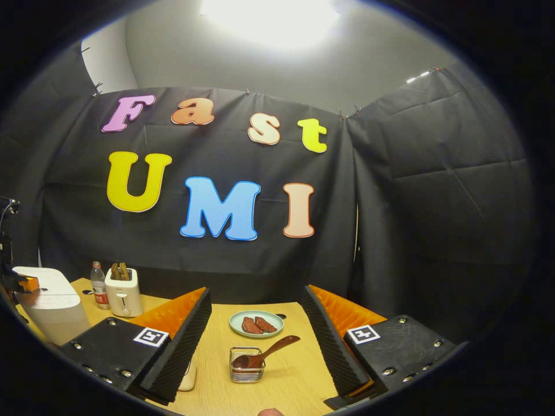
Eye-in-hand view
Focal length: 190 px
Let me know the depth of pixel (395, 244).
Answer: 31.5 inches
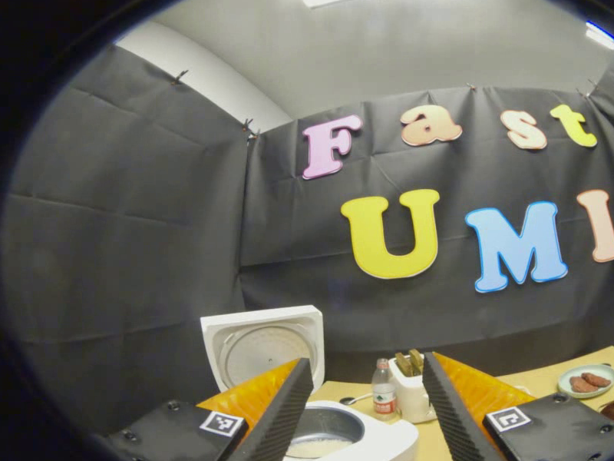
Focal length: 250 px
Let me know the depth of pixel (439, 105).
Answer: 33.7 inches
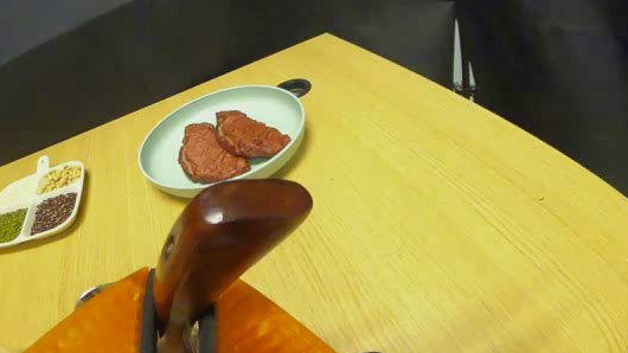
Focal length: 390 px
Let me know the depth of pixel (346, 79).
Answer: 18.8 inches
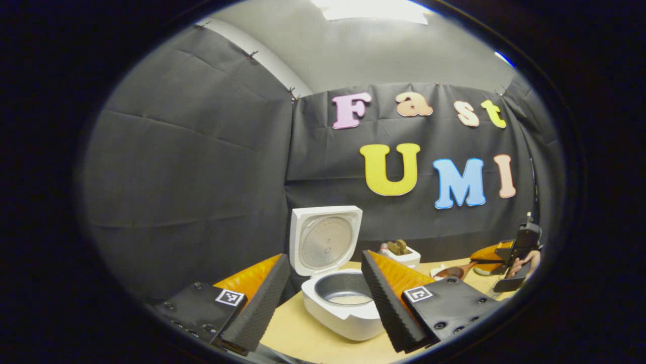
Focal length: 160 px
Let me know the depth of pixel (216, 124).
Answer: 23.2 inches
